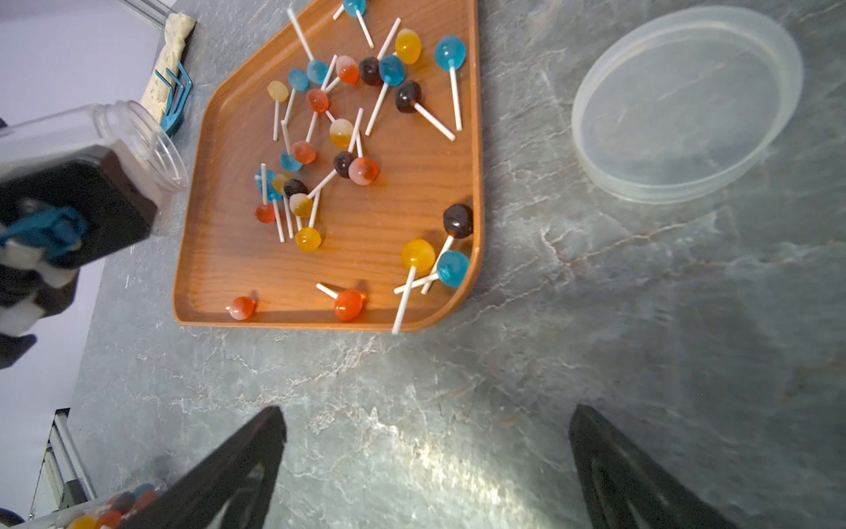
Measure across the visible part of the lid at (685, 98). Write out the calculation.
Actual span ≈ 6.2 cm
Edge pixels: (644, 23), (731, 182)
Span in pixels = sqrt((731 - 644)^2 + (182 - 23)^2) = 181 px
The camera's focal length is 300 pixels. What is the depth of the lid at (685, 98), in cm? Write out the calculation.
Depth = focal length * actual span / span in pixels = 300 * 6.2 / 181 = 10.3 cm
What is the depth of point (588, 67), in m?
0.118
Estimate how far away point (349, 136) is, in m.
0.177
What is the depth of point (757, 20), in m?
0.092
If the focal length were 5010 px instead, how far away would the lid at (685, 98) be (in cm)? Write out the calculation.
Depth = focal length * actual span / span in pixels = 5010 * 6.2 / 181 = 171.6 cm
